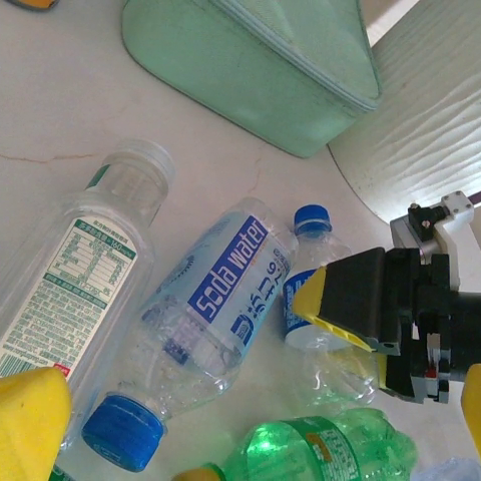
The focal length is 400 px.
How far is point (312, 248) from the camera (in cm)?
29.1
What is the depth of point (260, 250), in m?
0.233
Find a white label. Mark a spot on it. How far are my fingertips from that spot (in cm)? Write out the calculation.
Where the fingertips would meet: pixel (264, 386), depth ~ 9.4 cm
White label: pixel (51, 331), depth ~ 14.3 cm
Ahead = object depth - fingertip depth = 14.3 - 9.4 = 4.9 cm
Right of the fingertips ~ -7.7 cm
Down from the fingertips ~ -0.1 cm
Distance = sqrt(ahead**2 + right**2 + down**2) = sqrt(4.9**2 + (-7.7)**2 + (-0.1)**2) = 9.1 cm
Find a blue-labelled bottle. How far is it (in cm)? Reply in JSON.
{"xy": [182, 353], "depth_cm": 18.1}
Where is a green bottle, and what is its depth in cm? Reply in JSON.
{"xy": [354, 445], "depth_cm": 22.1}
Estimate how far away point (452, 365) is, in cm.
22.6
